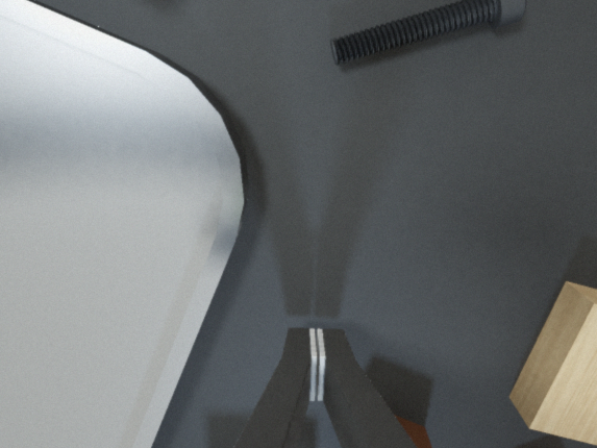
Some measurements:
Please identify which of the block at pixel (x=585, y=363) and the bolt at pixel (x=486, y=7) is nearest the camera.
bolt
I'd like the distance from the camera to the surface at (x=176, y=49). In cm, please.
14.4
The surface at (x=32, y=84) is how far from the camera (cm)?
14.4
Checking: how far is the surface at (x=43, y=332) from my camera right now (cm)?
17.2
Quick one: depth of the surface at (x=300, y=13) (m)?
0.140
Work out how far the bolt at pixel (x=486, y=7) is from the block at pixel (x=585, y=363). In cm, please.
11.7
